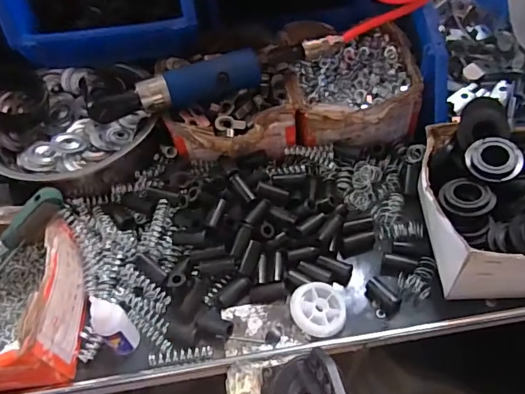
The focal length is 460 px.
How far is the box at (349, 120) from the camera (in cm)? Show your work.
Edge pixels: (285, 85), (423, 85)
Actual size ≈ 15.9 cm
Size in the image = 423 − 285 = 138 px
Depth = focal length × actual size / size in the image = 460 × 15.9 / 138 = 53.0 cm
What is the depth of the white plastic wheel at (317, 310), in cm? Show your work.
Edge pixels: (289, 310), (346, 310)
Actual size ≈ 5.0 cm
Size in the image = 346 − 289 = 57 px
Depth = focal length × actual size / size in the image = 460 × 5.0 / 57 = 40.4 cm
